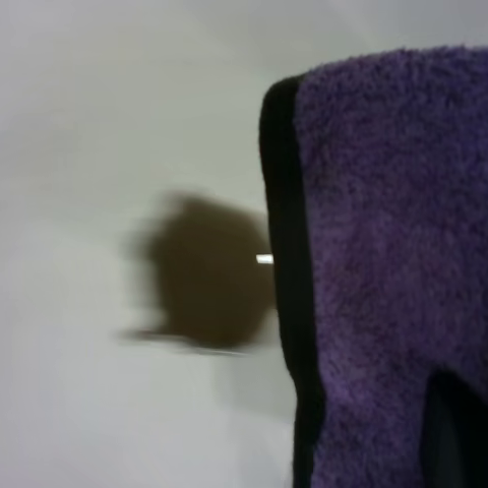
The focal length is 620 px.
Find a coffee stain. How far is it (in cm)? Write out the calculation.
Position in the image: (212, 286)
Opposite edges: (199, 197), (217, 347)
Apparent size = √((217 - 199)² + (347 - 197)²) = 151 px
Actual size ≈ 4.9 cm
Distance = focal length · actual size / apparent size = 620 · 4.9 / 151 = 20.1 cm
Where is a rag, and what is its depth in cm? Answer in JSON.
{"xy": [430, 264], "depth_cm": 10.7}
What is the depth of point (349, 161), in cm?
10.7
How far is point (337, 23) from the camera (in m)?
0.188
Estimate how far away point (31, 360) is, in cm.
20.8
